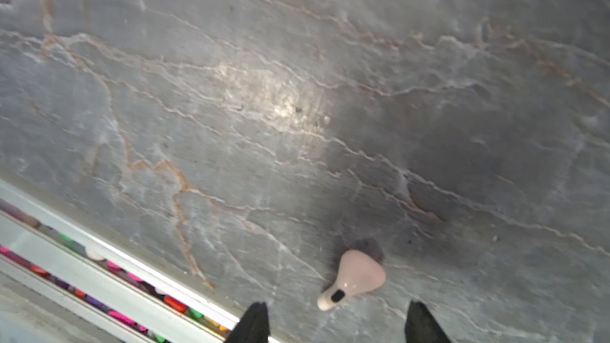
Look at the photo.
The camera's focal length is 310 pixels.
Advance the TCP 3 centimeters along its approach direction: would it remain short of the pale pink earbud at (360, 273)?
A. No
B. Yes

A.

